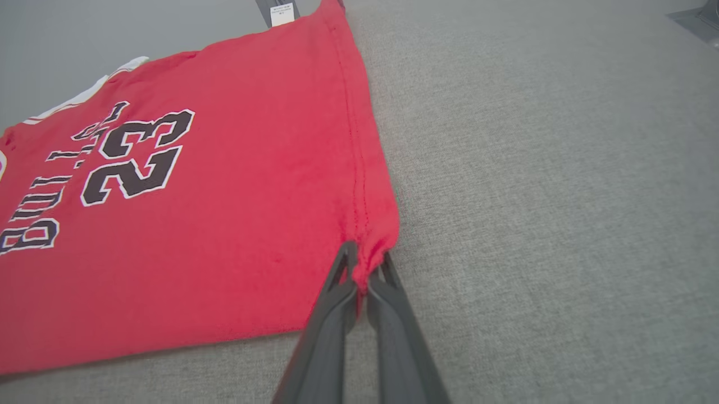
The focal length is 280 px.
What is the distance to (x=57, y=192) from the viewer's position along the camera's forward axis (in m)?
0.20

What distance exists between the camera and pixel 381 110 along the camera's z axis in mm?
175

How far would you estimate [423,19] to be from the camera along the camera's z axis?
8.99 inches

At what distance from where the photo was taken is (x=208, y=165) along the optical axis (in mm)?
178

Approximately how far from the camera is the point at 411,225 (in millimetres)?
133

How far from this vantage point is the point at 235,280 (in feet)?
0.45

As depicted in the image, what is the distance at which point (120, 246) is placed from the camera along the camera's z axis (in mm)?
159

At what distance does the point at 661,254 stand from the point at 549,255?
0.04 metres

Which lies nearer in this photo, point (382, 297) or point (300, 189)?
point (382, 297)

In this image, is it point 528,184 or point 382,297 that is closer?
point 382,297

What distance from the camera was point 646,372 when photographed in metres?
0.09

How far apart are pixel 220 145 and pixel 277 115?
0.04m

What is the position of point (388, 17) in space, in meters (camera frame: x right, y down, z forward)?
(0.027, -0.186, 0.244)

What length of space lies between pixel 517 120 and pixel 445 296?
108 mm

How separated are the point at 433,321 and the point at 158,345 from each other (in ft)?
0.42

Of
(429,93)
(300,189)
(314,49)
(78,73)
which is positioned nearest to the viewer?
(300,189)

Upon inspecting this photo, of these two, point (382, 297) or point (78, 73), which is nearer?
point (382, 297)

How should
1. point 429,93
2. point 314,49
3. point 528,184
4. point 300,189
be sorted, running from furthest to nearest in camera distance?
point 314,49
point 429,93
point 300,189
point 528,184

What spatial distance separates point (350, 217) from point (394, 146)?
2.13 inches

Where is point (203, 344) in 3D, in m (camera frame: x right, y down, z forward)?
(-0.072, 0.056, 0.127)

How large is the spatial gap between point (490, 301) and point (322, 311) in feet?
0.24

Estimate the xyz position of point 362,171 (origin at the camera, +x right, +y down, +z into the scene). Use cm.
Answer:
(0.1, -2.7, 14.4)

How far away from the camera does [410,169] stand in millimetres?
149
